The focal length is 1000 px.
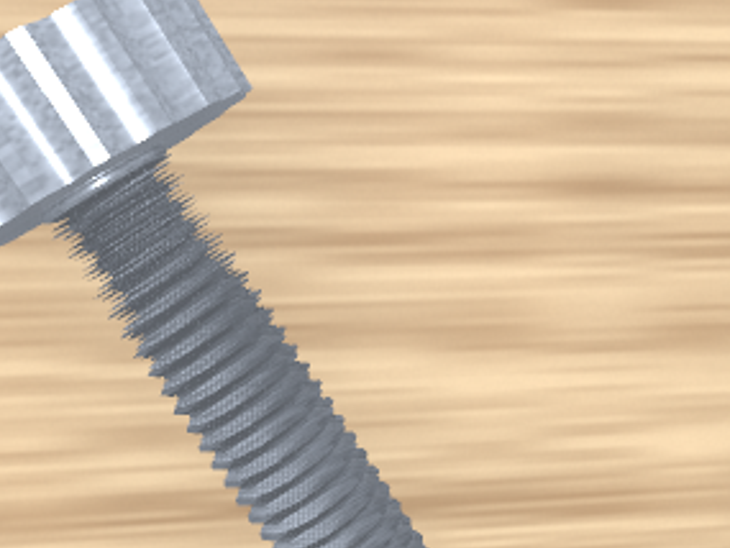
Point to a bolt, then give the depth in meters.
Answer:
(198, 318), 0.137 meters

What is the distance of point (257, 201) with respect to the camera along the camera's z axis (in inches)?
6.53

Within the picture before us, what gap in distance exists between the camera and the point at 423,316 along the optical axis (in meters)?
0.17

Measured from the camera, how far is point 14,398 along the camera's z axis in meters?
0.17

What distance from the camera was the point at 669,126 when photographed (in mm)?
169

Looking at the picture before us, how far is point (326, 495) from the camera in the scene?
14.1 centimetres

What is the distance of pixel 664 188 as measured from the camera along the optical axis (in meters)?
0.17
